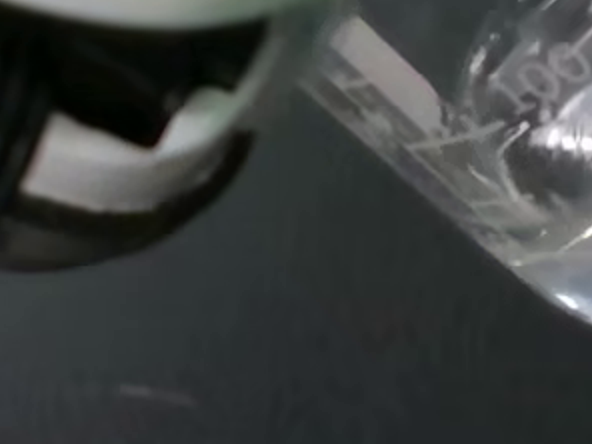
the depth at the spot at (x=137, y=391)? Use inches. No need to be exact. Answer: 13 in.
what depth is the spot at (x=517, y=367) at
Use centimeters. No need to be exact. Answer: 23 cm.
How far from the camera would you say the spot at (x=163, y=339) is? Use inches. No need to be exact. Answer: 13 in.
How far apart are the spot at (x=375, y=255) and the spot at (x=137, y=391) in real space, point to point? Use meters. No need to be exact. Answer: 0.08 m.
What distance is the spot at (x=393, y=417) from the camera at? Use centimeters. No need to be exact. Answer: 25 cm.
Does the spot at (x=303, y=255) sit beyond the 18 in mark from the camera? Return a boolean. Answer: False
